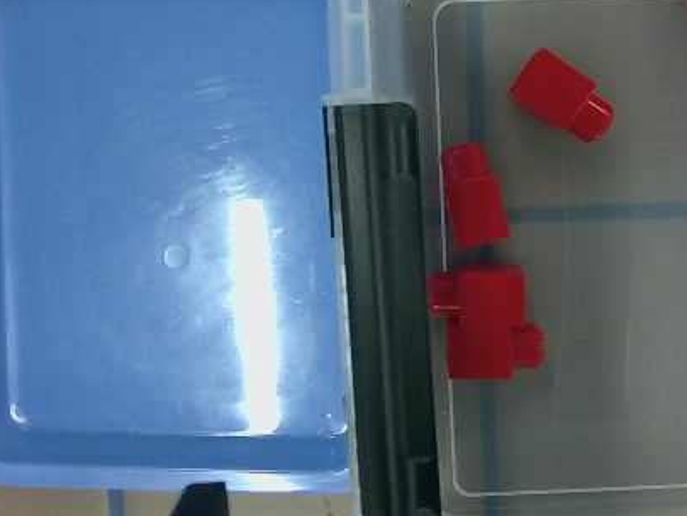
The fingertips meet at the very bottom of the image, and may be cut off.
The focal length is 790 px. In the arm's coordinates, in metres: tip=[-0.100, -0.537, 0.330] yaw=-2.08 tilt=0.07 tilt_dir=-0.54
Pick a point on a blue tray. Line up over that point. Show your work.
Blue tray: at (139, 316)
Going straight down, the gripper lands at: (436, 337)
Offset right in the picture ≈ -0.179 m
Offset up in the picture ≈ -0.018 m, after correcting for the viewing angle (in raw pixels, the point is above the landing spot)
Picture right, in the arm's axes = (cos(yaw), sin(yaw)) = (cos(-2.08), sin(-2.08)) = (-0.487, -0.873)
Picture up, in the arm's axes = (-sin(yaw), cos(yaw)) = (0.873, -0.487)
Move = offset right × picture right + offset up × picture up = -0.179 × (-0.487, -0.873) + (-0.018) × (0.873, -0.487) = (0.071, 0.165) m
New position = tip + move = (-0.100, -0.537) + (0.071, 0.165) = (-0.029, -0.372) m
Length of the move = √(0.071² + 0.165²) = 0.180 m
Lined up already (within 0.02 m)? 0.180 ≥ 0.02, so no
